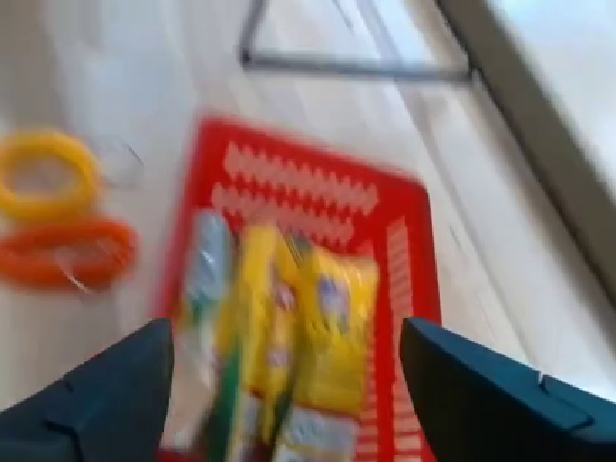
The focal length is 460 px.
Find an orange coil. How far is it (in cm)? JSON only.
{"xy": [23, 260], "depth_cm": 19.8}
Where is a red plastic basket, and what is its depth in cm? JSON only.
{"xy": [261, 176], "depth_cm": 22.3}
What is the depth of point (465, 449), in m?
0.08
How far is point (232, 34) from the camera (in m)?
0.32
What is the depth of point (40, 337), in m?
0.19
